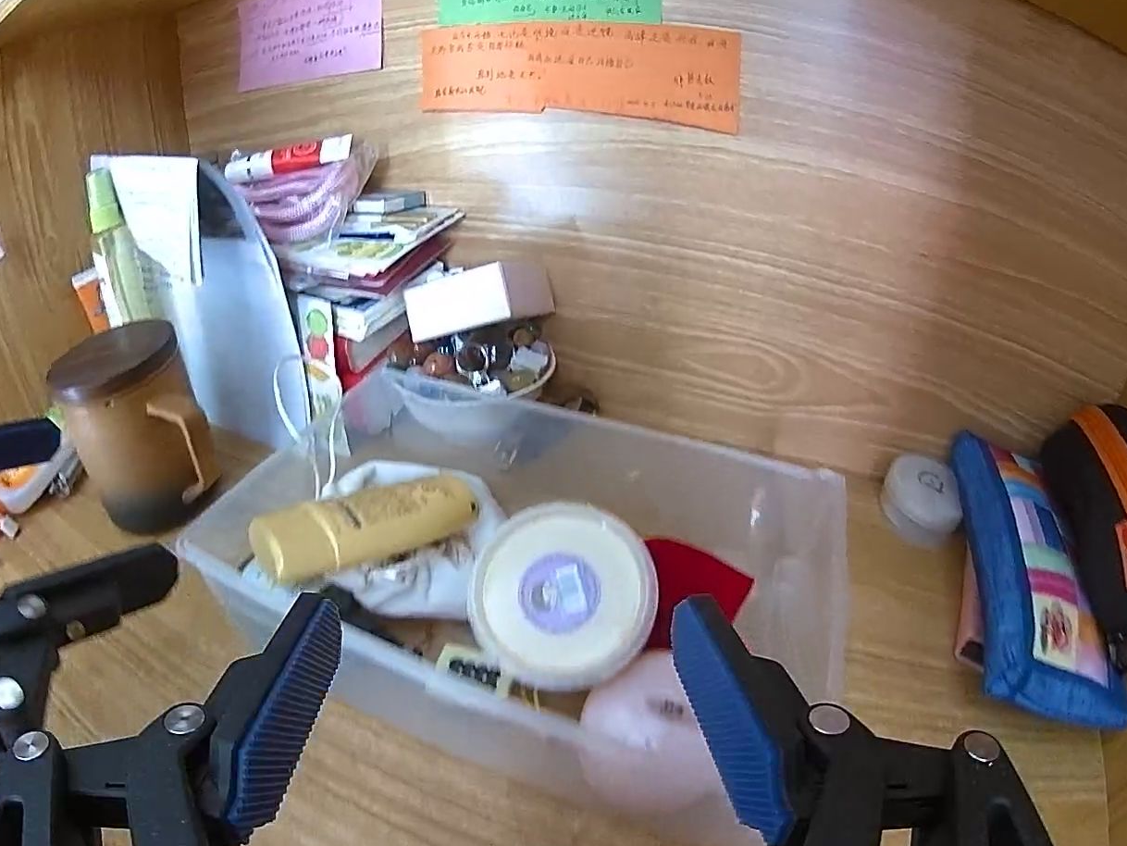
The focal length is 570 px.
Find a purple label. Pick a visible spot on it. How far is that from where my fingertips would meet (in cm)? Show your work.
Where the fingertips would meet: pixel (507, 619), depth ~ 12.9 cm
Purple label: pixel (560, 588), depth ~ 19.9 cm
Forward = object depth - fingertip depth = 19.9 - 12.9 = 7.0 cm
Right of the fingertips ~ 1.9 cm
Down from the fingertips ~ 0.8 cm
Total distance = sqrt(forward**2 + right**2 + down**2) = sqrt(7.0**2 + 1.9**2 + 0.8**2) = 7.3 cm
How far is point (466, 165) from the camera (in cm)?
35.3
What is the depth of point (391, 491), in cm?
25.6
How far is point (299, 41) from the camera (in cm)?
33.1
